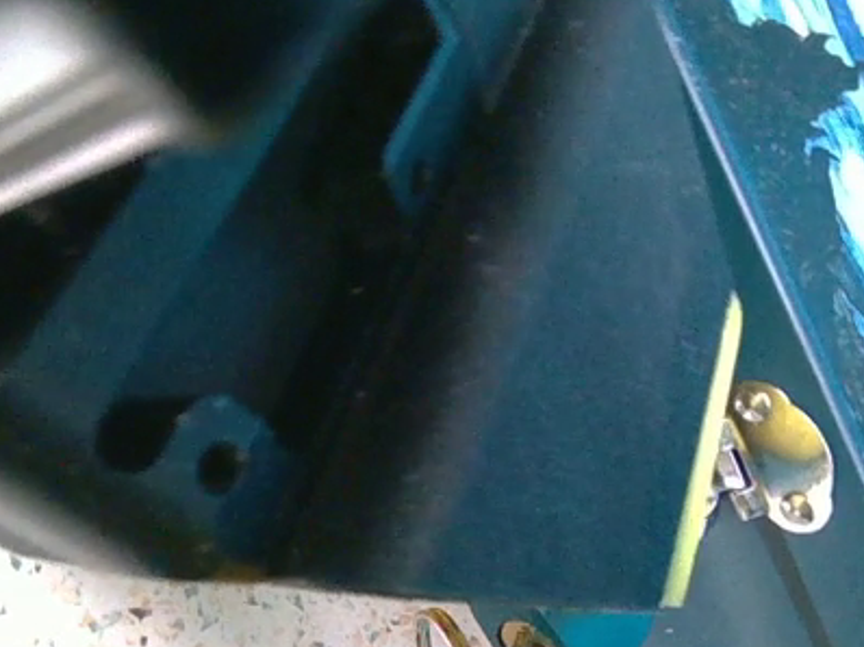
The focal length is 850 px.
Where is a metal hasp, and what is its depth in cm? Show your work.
Position in the image: (776, 472)
Edges: (768, 516), (791, 399)
Apparent span = √((791 - 768)² + (516 - 399)²) = 119 px
Physical span ≈ 1.7 cm
Depth = focal length × physical span / apparent span = 850 × 1.7 / 119 = 12.1 cm
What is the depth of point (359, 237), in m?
0.06
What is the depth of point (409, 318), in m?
0.06
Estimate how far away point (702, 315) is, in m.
0.08
